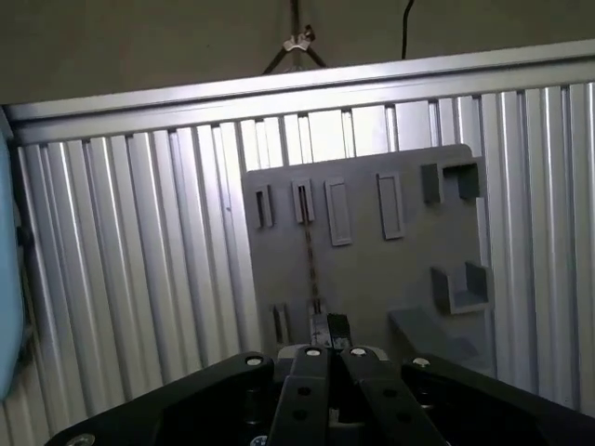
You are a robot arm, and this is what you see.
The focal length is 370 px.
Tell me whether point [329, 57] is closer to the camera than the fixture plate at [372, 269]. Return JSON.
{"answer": false}

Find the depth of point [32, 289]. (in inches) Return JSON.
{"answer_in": 13.6}

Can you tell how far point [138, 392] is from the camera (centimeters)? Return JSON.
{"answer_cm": 35.3}

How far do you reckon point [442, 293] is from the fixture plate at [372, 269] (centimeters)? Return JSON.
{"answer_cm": 6.3}

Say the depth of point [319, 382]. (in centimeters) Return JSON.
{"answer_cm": 9.4}

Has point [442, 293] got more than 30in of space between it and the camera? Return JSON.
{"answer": false}

